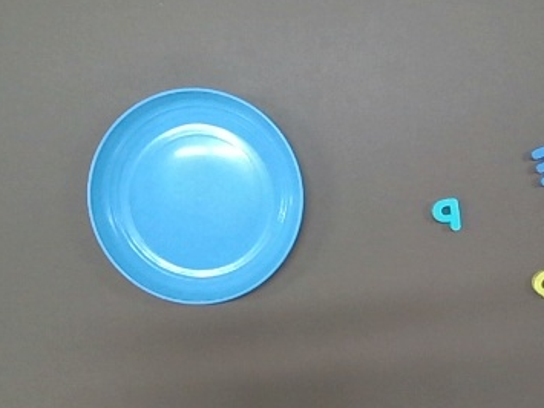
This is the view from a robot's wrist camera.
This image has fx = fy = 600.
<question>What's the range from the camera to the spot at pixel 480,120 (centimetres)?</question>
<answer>55.8 cm</answer>
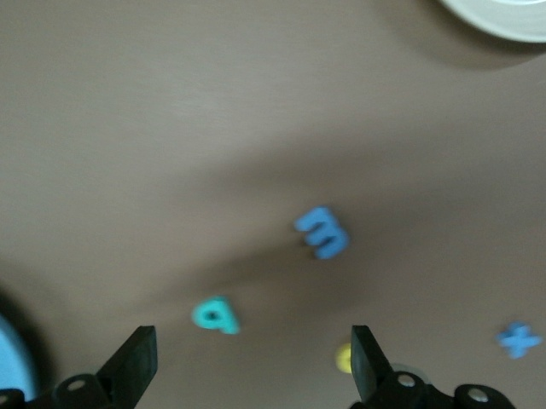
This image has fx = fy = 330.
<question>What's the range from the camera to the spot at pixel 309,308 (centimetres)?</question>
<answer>26.5 cm</answer>
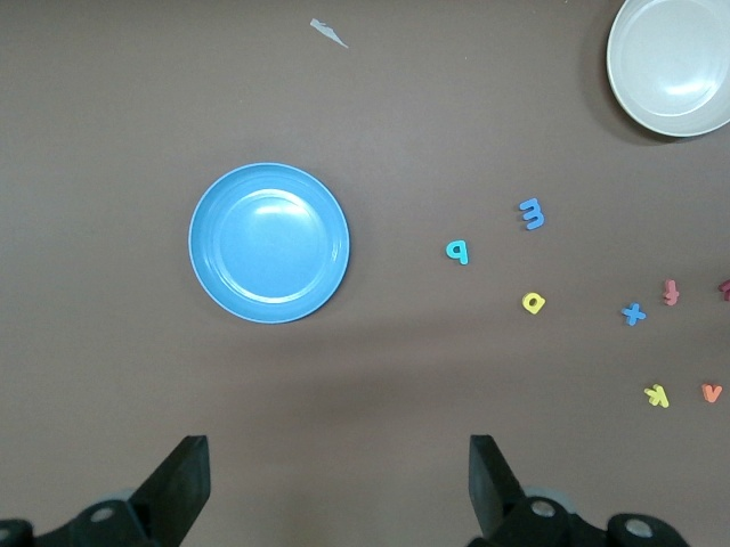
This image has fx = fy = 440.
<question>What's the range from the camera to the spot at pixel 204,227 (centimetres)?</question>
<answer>54.7 cm</answer>
